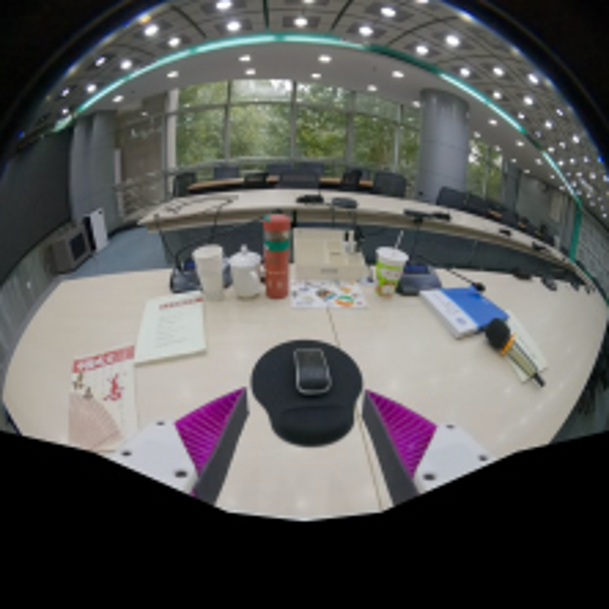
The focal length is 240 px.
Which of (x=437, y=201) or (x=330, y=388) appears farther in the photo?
(x=437, y=201)

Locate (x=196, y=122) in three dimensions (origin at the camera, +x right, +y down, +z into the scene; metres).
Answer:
(-2.278, -3.826, 3.497)

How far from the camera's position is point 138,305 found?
60.0cm

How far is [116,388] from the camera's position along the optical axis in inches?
14.13

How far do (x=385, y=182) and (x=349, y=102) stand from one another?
110.66 inches

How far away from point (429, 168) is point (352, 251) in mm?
3976

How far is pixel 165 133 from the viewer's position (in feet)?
10.915

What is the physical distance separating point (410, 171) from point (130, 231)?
6468 millimetres

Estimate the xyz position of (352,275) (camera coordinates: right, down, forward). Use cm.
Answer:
(15.4, -9.3, 75.8)

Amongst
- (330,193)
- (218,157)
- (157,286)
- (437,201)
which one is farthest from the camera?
(218,157)

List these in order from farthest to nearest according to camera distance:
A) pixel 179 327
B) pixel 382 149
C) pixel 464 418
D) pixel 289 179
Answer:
1. pixel 382 149
2. pixel 289 179
3. pixel 179 327
4. pixel 464 418

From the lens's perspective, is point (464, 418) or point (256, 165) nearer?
point (464, 418)

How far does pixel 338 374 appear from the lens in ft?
1.474

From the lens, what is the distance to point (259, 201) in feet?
5.846

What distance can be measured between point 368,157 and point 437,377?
5.580 m

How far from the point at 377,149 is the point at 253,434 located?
587.5cm

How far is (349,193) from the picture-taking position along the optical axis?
7.714 feet

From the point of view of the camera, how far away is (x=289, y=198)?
188.8 cm

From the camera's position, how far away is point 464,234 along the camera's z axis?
1825 millimetres

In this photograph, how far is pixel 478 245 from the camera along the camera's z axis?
234.5 centimetres

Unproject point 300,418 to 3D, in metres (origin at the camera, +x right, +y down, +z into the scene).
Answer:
(-0.007, 0.183, 0.357)

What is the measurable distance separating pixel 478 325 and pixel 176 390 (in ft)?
2.511

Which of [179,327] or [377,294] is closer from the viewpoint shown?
[179,327]
